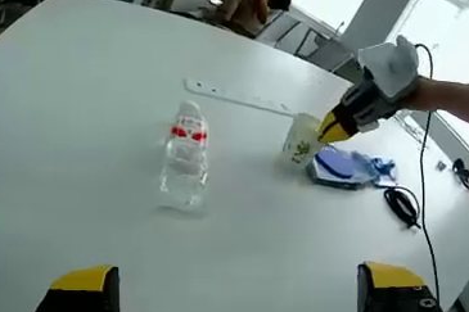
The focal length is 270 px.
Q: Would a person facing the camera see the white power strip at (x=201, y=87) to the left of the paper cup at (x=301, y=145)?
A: no
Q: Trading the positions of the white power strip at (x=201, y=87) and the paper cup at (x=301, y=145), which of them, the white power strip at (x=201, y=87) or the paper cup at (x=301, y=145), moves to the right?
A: the white power strip
